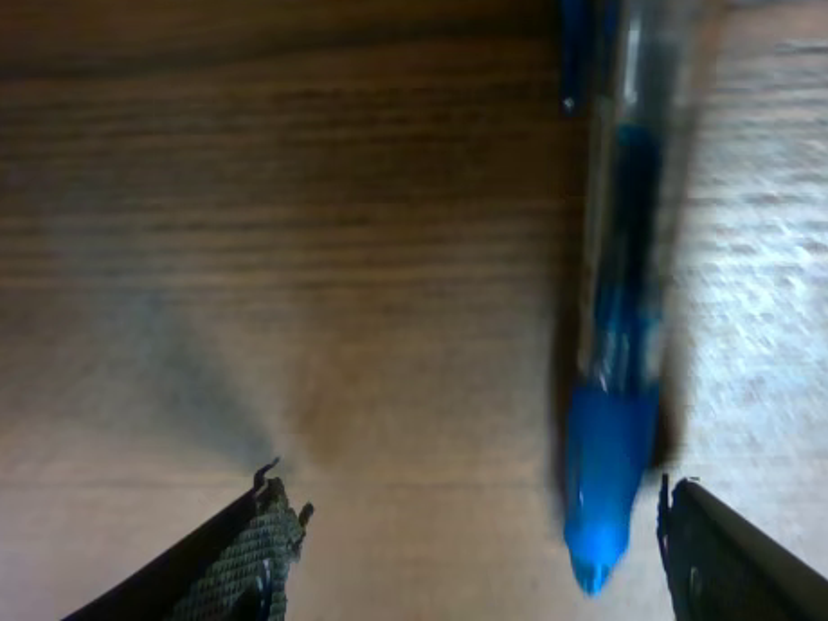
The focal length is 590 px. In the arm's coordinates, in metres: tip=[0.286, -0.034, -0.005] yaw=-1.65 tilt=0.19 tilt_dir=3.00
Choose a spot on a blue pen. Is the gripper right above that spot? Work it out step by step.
Blue pen: at (612, 423)
Spot straight below the gripper: (480, 472)
Error right in the image: about 0.020 m
Error up in the image: about 0.019 m
Image right, in the arm's axes = (cos(yaw), sin(yaw)) = (cos(-1.65), sin(-1.65)) = (-0.079, -0.997)
Image up, in the arm's axes = (-sin(yaw), cos(yaw)) = (0.997, -0.079)
Move = error right * image right + error up * image up = 0.020 * (-0.079, -0.997) + 0.019 * (0.997, -0.079) = (0.017, -0.021) m
Goal = tip + move = (0.286, -0.034) + (0.017, -0.021) = (0.303, -0.055) m
Length of the move = sqrt(0.017^2 + (-0.021)^2) = 0.027 m
Lined up (within 0.02 m)? 0.027 >= 0.02, so no
